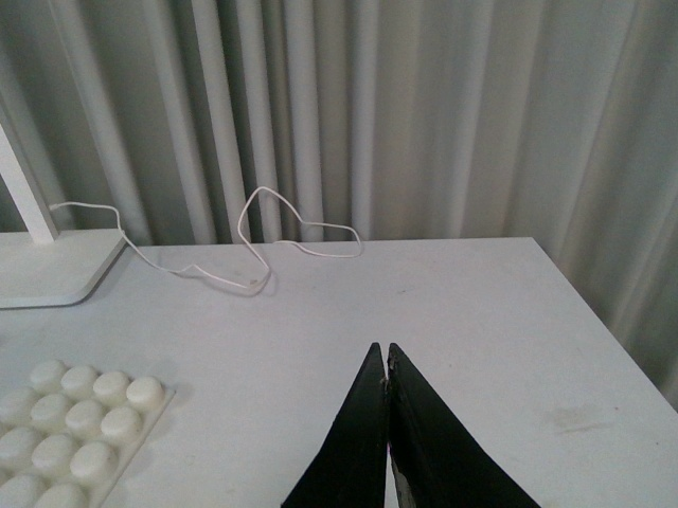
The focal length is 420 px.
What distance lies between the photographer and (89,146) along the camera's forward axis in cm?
57.9

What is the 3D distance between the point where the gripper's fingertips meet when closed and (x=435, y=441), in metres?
0.03

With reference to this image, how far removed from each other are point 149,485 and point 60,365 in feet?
0.48

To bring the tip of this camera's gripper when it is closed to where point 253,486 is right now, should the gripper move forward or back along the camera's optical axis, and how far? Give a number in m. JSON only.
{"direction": "forward", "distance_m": 0.203}

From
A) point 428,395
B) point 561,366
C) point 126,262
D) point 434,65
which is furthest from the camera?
point 126,262

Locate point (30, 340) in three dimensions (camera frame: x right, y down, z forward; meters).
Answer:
(-0.323, 0.085, 0.436)

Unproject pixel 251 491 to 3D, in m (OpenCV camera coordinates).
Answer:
(-0.063, 0.167, 0.300)

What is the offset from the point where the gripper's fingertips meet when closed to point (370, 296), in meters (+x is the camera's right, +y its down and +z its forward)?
(0.028, 0.021, 0.392)

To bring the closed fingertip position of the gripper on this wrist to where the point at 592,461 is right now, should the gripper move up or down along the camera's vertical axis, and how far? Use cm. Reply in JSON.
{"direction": "down", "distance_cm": 13.0}

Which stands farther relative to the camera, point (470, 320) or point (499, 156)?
point (499, 156)

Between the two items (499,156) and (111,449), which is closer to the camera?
(111,449)

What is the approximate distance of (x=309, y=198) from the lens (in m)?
0.59

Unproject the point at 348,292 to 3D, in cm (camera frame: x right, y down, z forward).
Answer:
(1.0, 4.0, 49.9)

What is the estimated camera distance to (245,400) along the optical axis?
36.8 cm

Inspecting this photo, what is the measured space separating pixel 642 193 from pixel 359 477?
67.1 cm

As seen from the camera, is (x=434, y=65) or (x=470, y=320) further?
(x=434, y=65)

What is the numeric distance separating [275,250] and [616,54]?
47.1cm

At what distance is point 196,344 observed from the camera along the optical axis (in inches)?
16.86

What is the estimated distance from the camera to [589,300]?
69.8 cm

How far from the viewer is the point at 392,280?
51.9 cm

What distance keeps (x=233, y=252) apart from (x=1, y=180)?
0.34 metres

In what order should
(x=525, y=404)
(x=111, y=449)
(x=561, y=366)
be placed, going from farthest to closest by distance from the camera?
(x=561, y=366) > (x=525, y=404) > (x=111, y=449)

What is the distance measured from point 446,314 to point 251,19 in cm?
39.2

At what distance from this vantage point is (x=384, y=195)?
610mm

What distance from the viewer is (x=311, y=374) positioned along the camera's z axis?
1.288ft

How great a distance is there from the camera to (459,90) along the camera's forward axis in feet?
1.72

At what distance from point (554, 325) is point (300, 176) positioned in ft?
1.18
